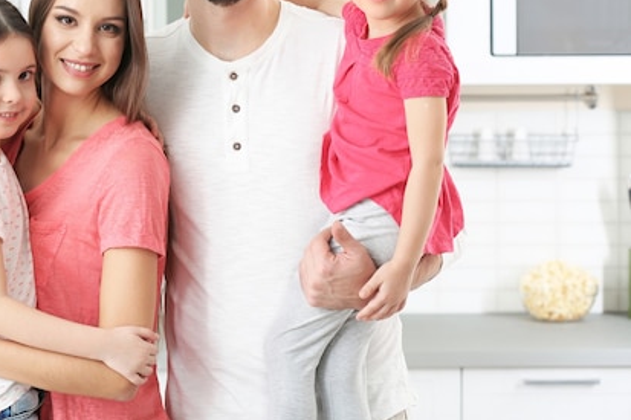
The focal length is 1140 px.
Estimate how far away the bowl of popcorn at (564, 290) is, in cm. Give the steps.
Edges: (520, 290), (598, 290)
Physical size ≈ 22.7 cm
Size in pixels = 598 − 520 = 78 px
Depth = focal length × physical size / size in pixels = 1140 × 22.7 / 78 = 331.8 cm
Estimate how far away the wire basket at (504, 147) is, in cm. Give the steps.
Edges: (449, 149), (574, 150)
Physical size ≈ 38.3 cm
Size in pixels = √((574 − 449)² + (150 − 149)²) = 125 px
Depth = focal length × physical size / size in pixels = 1140 × 38.3 / 125 = 349.3 cm
